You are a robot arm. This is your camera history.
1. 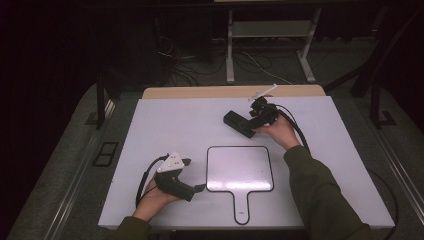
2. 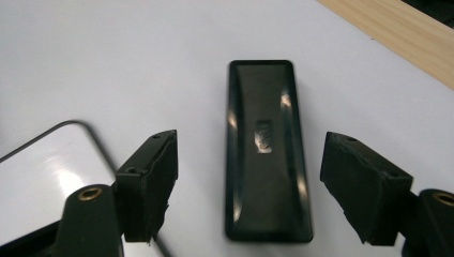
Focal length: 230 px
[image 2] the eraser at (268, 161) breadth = 47 mm.
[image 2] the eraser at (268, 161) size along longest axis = 119 mm.
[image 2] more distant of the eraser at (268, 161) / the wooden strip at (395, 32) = The wooden strip.
